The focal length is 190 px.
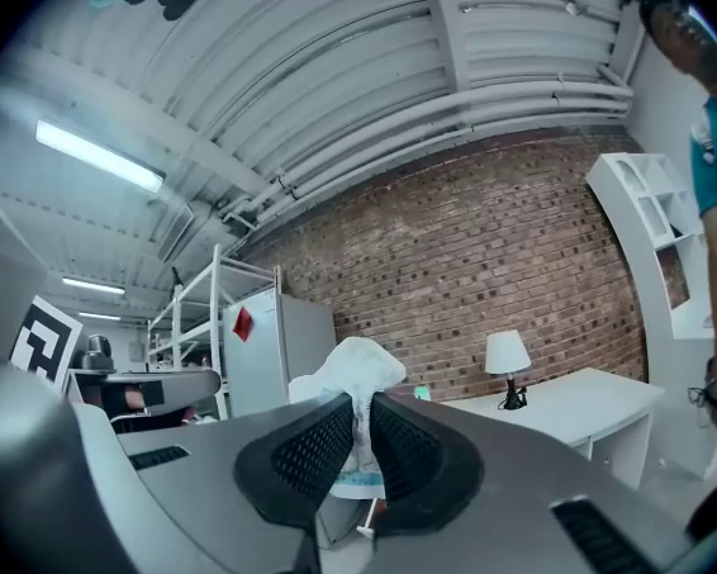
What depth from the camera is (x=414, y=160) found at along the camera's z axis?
1.41 m

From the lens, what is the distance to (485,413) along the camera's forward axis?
0.67 meters

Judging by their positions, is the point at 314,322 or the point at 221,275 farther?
the point at 221,275

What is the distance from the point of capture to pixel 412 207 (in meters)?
1.33

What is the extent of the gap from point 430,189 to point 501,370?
1264 millimetres

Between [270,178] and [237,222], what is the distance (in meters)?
0.55

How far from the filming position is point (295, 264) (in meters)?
1.69

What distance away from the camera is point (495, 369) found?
0.68 meters

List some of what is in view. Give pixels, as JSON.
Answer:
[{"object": "crumpled paper wad", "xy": [351, 374]}]

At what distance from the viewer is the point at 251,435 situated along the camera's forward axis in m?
0.05

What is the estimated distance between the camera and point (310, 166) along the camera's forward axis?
130.0 centimetres

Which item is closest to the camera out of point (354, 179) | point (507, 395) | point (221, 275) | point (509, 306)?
point (507, 395)

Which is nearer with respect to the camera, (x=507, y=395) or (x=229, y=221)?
(x=507, y=395)

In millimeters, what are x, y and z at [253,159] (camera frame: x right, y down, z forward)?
(-948, -1160, 1459)

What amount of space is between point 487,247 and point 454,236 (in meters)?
0.22

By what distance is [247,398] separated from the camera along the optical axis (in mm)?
849

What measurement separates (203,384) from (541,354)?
4.570 feet

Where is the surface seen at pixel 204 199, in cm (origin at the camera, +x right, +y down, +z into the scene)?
(-164.4, -94.6, 166.8)
